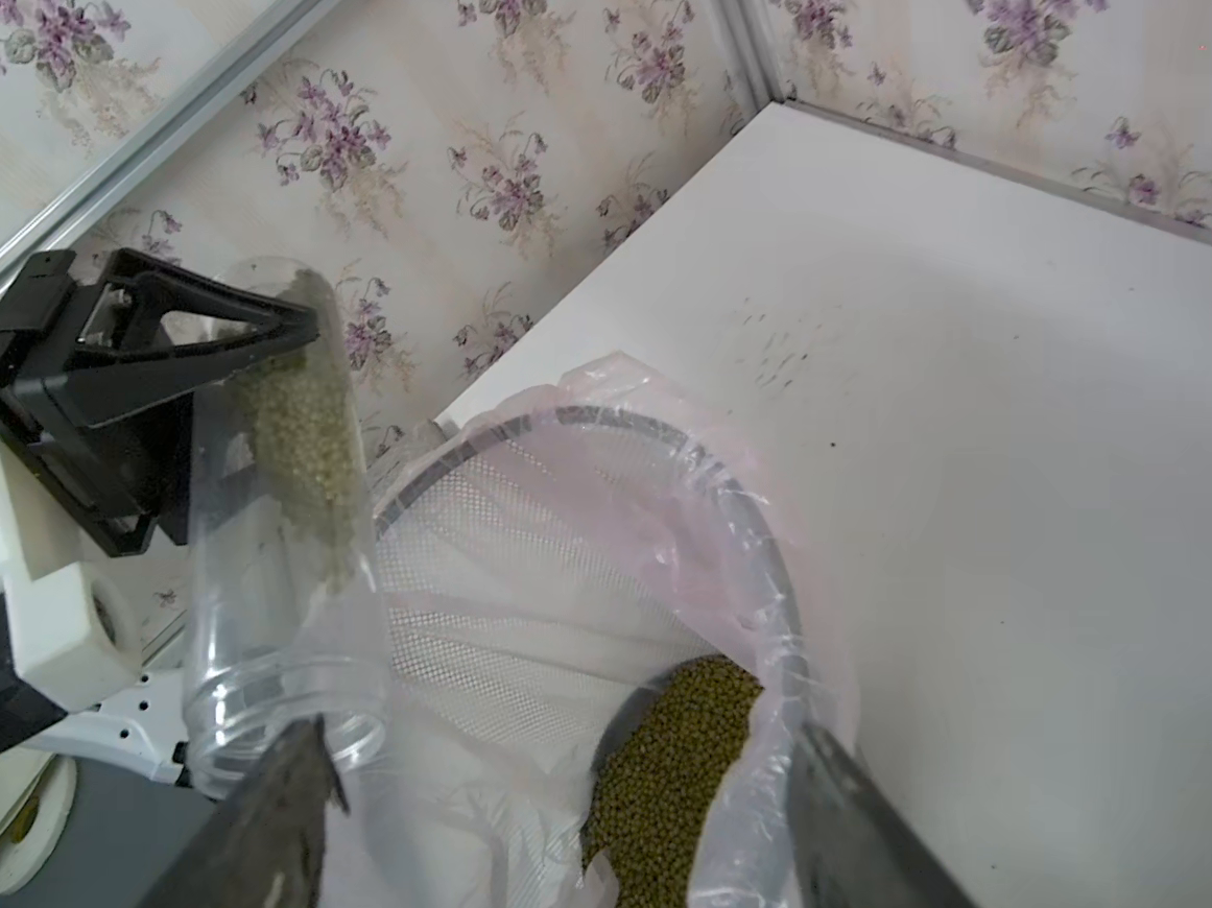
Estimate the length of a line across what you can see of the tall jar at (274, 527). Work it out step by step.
Physical size: about 5.9 cm
Edge pixels: (189, 527), (372, 527)
Apparent size = 372 - 189 = 183 px
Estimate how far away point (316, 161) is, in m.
0.684
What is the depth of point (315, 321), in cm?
26.7
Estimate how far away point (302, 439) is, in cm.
24.3
